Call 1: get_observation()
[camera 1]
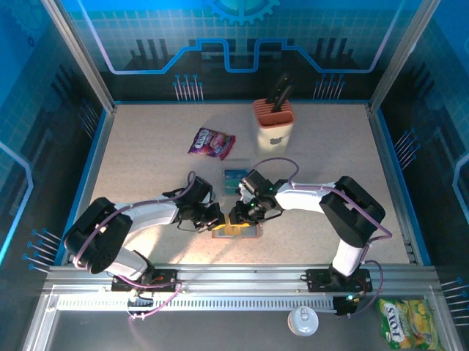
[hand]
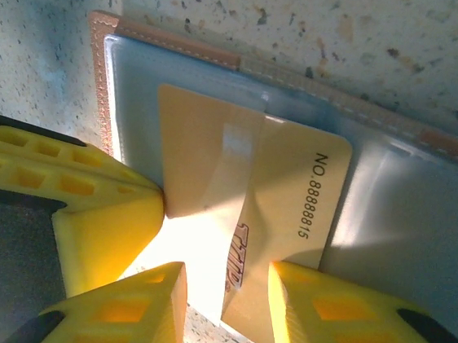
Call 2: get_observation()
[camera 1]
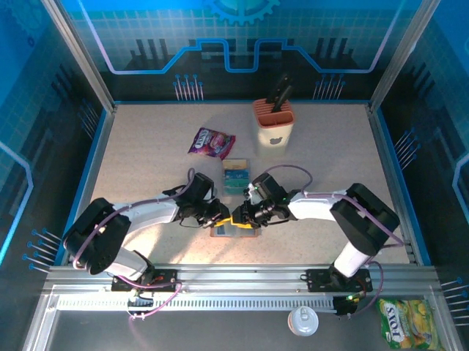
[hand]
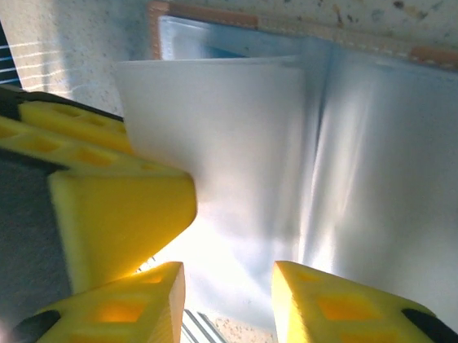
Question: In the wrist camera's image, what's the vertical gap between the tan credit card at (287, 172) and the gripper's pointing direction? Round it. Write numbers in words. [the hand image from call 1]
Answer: up three centimetres

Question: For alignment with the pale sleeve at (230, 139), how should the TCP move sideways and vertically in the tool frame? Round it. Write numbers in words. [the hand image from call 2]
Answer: right zero centimetres; up four centimetres

